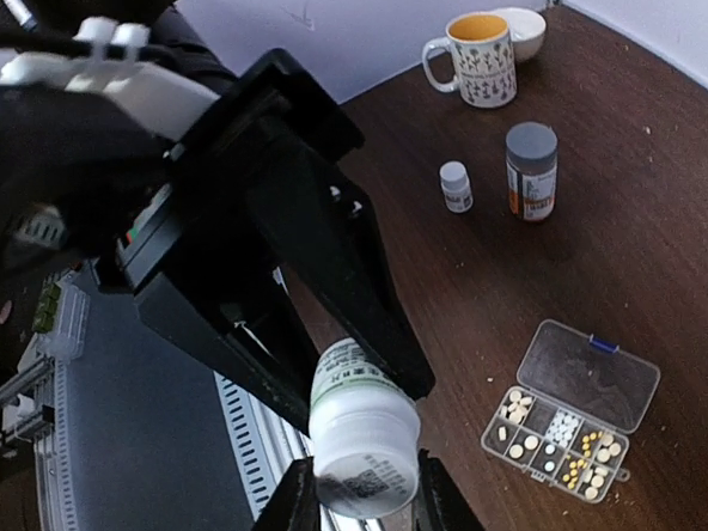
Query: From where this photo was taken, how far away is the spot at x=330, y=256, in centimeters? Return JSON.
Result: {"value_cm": 10.1}
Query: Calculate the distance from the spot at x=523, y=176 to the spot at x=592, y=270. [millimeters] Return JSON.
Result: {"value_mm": 127}
